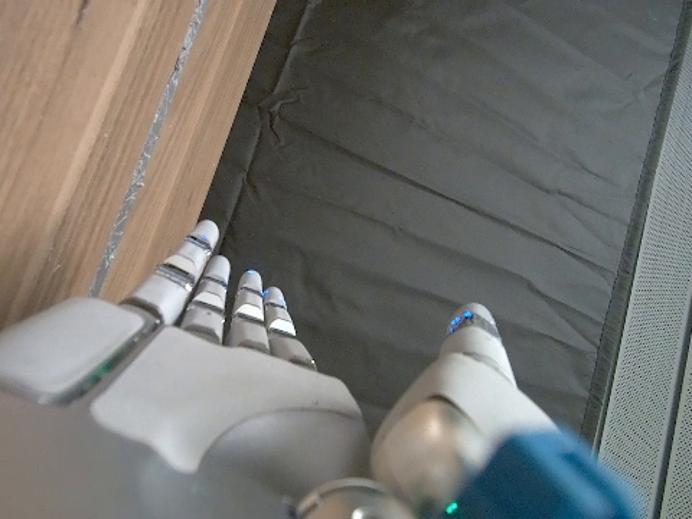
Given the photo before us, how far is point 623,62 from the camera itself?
2.525ft

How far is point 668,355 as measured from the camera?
1.259 metres

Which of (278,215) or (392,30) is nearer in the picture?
(278,215)

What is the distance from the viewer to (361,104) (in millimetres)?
604

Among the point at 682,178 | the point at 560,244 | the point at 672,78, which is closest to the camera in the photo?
the point at 560,244

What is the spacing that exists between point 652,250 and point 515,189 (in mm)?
1152

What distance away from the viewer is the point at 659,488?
3.704ft

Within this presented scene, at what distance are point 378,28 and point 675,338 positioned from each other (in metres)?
1.398

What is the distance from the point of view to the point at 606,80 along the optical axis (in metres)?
0.755

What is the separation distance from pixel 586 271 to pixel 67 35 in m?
0.834

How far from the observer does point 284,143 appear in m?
0.559

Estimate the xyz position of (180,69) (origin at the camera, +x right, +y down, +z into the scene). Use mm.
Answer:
(-149, -157, 277)

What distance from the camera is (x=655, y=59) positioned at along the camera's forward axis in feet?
2.599

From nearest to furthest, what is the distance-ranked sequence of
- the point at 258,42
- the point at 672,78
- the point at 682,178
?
the point at 258,42 → the point at 672,78 → the point at 682,178

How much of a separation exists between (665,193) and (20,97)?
193.5 centimetres

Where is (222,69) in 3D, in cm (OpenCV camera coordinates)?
(-15.6, -22.0, 39.5)

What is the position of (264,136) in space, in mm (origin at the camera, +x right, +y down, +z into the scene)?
(-143, -197, 551)

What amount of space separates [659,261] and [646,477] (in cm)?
72.1

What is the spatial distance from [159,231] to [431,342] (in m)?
0.474

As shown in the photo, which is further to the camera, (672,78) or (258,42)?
(672,78)

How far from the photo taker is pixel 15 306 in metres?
0.158

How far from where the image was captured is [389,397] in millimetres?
567

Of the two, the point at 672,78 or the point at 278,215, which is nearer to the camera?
the point at 278,215
